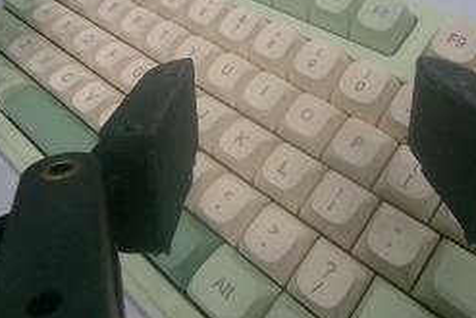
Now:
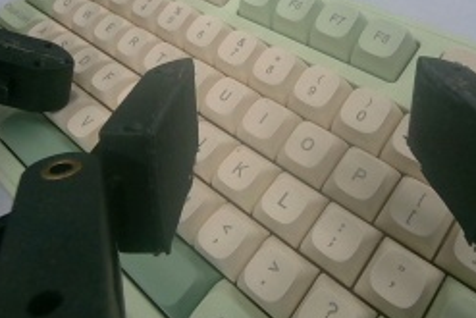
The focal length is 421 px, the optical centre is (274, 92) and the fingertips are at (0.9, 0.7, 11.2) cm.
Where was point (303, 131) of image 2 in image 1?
[302, 103]
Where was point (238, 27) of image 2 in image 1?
[239, 5]
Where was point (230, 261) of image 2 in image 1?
[231, 225]
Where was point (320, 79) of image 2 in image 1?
[320, 53]
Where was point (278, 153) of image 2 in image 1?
[278, 123]
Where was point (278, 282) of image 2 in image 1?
[278, 244]
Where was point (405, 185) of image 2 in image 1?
[403, 152]
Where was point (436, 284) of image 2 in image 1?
[432, 245]
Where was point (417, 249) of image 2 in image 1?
[413, 213]
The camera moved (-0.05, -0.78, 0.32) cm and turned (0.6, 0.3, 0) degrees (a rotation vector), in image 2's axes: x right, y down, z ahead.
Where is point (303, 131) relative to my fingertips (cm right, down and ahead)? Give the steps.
Same point in image 1: (302, 103)
Lens distortion: small
With the camera's turn undone = (302, 103) rotated by (-0.6, -0.3, 0) degrees = (300, 107)
Disparity in y = 107 - 131 = -24 px
Pixels from centre = 107 - 92 = 15 px
Depth = (focal length · move down - pixels from centre · move ahead) / disparity = (421 · (-0.78) - 15 · 0.32) / (-24) = (-328.38 - 4.8) / (-24) = -333.18 / (-24) = 13.9 cm
Right of the camera = (x - centre x) · depth / focal length = (303 - 274) · 13.9 / 421 = 1.0 cm
Down from the camera = (y - centre y) · depth / focal length = (131 - 92) · 13.9 / 421 = 1.3 cm
Offset = (right, down, depth) - fingertips = (1.0, 1.3, 13.9) - (0.9, 0.7, 11.2) = (0.1, 0.6, 2.7) cm
Would the fingertips close on that exact spot? no
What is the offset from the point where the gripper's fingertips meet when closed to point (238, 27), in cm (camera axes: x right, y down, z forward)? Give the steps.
Same point in image 1: (239, 5)
Lens distortion: small
With the camera's turn undone = (239, 5) rotated by (-0.6, -0.3, 0) degrees = (237, 10)
Disparity in y = 10 - 27 = -17 px
Pixels from centre = 10 - 92 = -82 px
Depth = (focal length · move down - pixels from centre · move ahead) / disparity = (421 · (-0.78) - (-82) · 0.32) / (-17) = (-328.38 - (-26.24)) / (-17) = -302.14 / (-17) = 17.8 cm
Right of the camera = (x - centre x) · depth / focal length = (238 - 274) · 17.8 / 421 = -1.5 cm
Down from the camera = (y - centre y) · depth / focal length = (27 - 92) · 17.8 / 421 = -2.7 cm
Offset = (right, down, depth) - fingertips = (-1.5, -2.7, 17.8) - (0.9, 0.7, 11.2) = (-2.4, -3.4, 6.6) cm
Would the fingertips close on that exact spot? no
